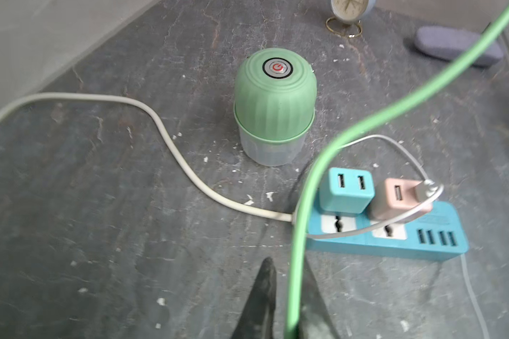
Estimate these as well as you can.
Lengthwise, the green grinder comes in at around 0.123 metres.
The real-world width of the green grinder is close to 0.079 metres.
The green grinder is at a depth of 0.216 metres.
